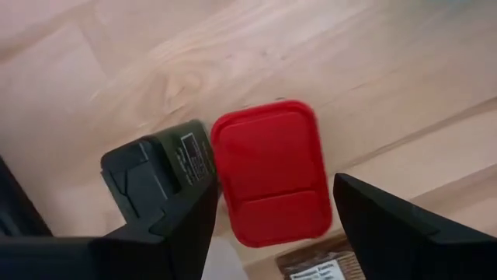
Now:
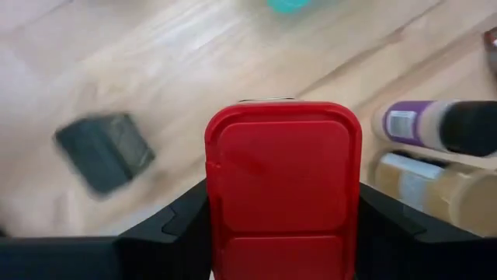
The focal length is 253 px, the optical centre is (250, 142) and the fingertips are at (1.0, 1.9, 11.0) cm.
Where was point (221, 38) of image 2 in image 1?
[338, 30]
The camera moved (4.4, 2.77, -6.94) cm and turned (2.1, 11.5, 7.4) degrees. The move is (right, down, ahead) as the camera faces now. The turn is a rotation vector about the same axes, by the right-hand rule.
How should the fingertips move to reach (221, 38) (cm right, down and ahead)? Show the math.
Match in image 1: (338, 30)
Lens distortion: small
Corrected for the turn = (338, 30) rotated by (-2.1, -11.5, -7.4) degrees = (270, 39)
Disparity in x = 270 - 221 = 49 px
Pixels from centre = 270 - 250 = 20 px
Depth = (focal length × move right - pixels from centre × move ahead) / disparity = (253 × 4.4 - 20 × (-6.94)) / 49 = (1113.2 - (-138.8)) / 49 = 1252 / 49 = 25.6 cm
Right of the camera = (x - centre x) × depth / focal length = (221 - 250) × 25.6 / 253 = -2.9 cm
Down from the camera = (y - centre y) × depth / focal length = (38 - 142) × 25.6 / 253 = -10.5 cm
From the fingertips = (right, down, depth) - fingertips = (-2.9, -10.5, 25.6) - (1.0, 1.9, 11.0) = (-3.9, -12.4, 14.6) cm
Between the fingers? no
